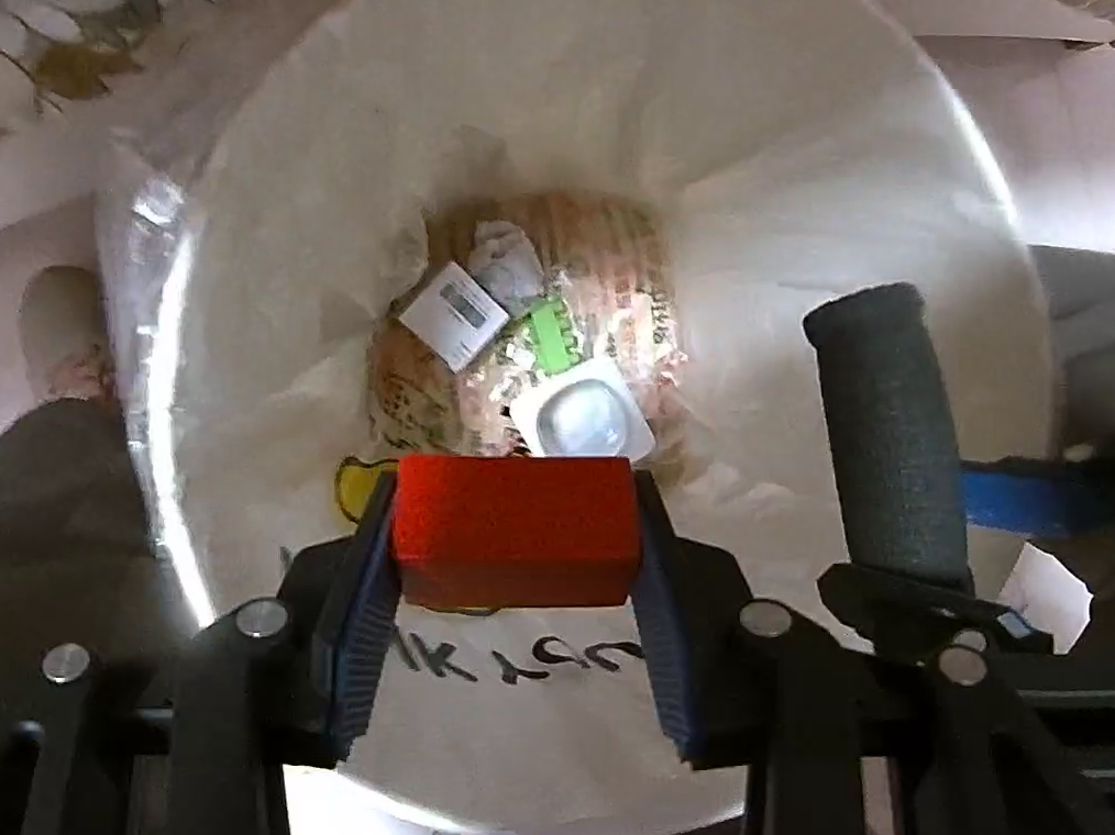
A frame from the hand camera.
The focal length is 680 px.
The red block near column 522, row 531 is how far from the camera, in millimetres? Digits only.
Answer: 102
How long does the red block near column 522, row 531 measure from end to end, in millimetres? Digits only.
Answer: 39
